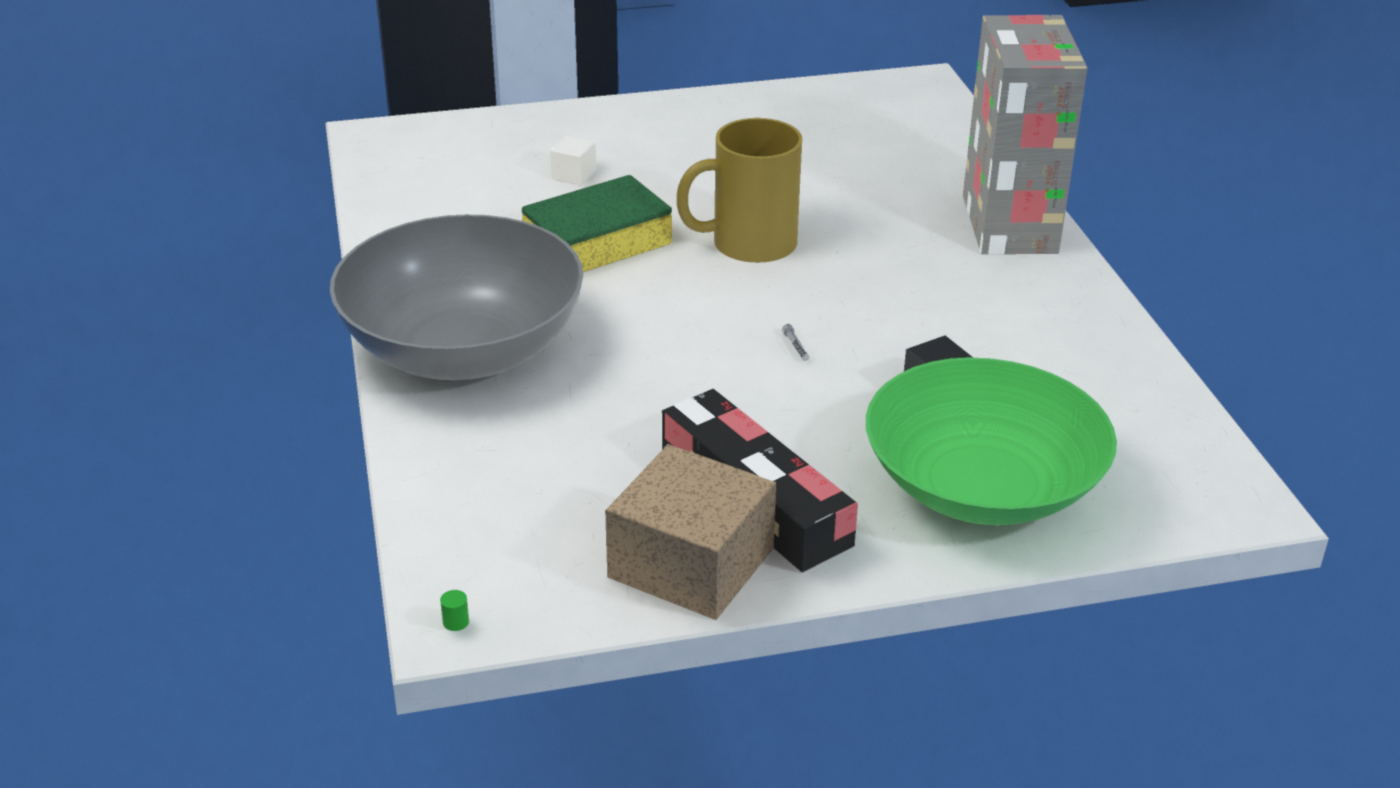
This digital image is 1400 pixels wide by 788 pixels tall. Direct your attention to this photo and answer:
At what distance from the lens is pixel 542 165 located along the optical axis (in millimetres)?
1584

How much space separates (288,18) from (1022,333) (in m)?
2.521

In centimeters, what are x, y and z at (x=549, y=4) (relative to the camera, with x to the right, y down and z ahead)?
(-21.9, -56.8, 250.5)

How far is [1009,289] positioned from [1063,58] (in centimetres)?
19.1

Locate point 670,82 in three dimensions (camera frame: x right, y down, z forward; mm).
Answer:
(-57, -597, 3293)

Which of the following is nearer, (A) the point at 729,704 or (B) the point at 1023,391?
(B) the point at 1023,391

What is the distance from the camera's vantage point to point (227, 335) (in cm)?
258.4

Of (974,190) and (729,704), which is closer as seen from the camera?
(974,190)

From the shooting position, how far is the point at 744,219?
1426mm

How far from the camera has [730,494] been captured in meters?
1.107

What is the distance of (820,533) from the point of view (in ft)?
3.689

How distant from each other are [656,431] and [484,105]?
1740mm

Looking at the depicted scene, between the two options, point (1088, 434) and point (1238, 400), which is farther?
point (1238, 400)

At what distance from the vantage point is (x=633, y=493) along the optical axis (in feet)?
3.632

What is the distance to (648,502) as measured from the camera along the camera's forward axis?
1.100 metres

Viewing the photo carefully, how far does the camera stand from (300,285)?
106.23 inches

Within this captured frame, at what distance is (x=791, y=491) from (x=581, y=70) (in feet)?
6.138
